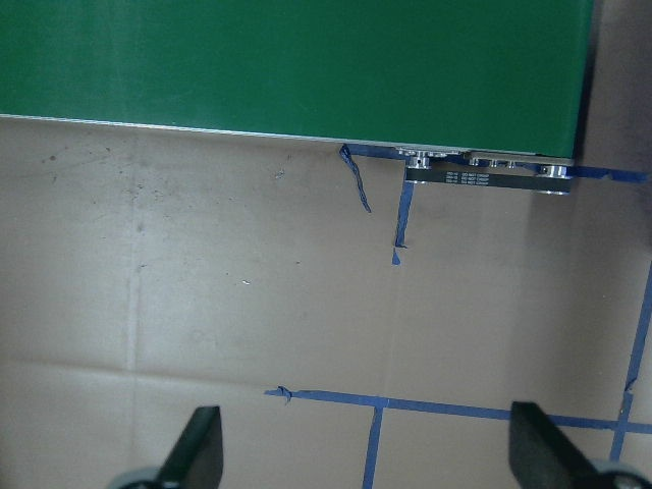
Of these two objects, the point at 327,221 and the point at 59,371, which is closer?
the point at 327,221

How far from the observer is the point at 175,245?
449 millimetres

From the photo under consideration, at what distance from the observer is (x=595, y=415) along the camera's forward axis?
0.461 metres

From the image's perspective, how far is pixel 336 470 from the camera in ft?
1.565

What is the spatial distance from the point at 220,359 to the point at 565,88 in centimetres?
38.0

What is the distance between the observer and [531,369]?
0.456 m

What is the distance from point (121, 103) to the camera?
1.186 feet

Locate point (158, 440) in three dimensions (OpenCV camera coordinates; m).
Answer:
(-0.172, 0.198, 0.478)

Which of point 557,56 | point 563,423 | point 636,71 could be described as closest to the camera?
point 557,56

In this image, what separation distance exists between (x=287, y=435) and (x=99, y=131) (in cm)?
34.2

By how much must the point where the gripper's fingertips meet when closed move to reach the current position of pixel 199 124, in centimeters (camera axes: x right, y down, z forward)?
(-11.0, -14.9, 20.1)

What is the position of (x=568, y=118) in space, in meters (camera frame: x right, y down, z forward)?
(0.180, -0.094, 0.353)

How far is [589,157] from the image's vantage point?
16.77 inches

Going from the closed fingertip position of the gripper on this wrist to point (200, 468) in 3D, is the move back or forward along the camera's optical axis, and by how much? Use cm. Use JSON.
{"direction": "back", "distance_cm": 3.7}

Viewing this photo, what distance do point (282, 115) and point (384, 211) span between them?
0.135 metres

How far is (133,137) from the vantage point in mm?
435

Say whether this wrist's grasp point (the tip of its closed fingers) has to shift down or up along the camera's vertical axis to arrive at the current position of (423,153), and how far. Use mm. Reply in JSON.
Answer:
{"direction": "up", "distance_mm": 130}

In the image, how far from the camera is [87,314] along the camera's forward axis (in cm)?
46.1

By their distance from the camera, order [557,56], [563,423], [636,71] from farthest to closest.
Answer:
[563,423]
[636,71]
[557,56]

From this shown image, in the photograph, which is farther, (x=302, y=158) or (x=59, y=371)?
(x=59, y=371)

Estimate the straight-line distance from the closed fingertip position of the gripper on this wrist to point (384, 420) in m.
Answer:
0.332

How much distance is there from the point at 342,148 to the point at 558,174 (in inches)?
7.10

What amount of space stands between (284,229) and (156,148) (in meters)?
0.139

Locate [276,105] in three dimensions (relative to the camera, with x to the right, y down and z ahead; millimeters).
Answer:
(-39, -105, 359)

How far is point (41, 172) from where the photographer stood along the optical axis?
17.42 inches

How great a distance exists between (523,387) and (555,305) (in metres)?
0.086

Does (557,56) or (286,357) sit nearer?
(557,56)
